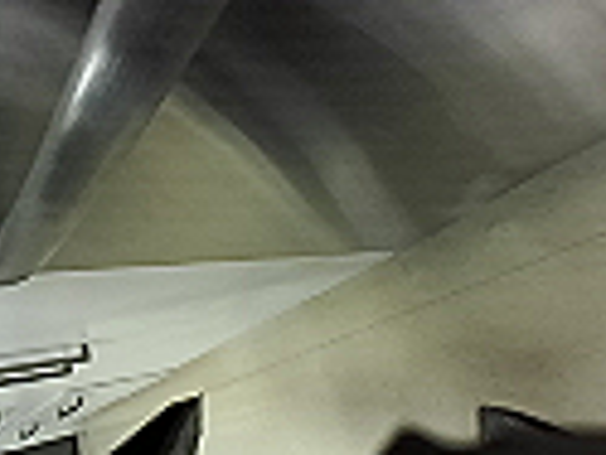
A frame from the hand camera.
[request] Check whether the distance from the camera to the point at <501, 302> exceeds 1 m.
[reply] No.
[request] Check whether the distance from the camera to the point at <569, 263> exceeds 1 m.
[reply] No.
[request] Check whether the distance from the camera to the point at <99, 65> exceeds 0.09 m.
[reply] Yes.
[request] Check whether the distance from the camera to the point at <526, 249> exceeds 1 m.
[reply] No.
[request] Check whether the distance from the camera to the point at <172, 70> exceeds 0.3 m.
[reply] No.
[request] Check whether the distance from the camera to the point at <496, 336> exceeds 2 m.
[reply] No.
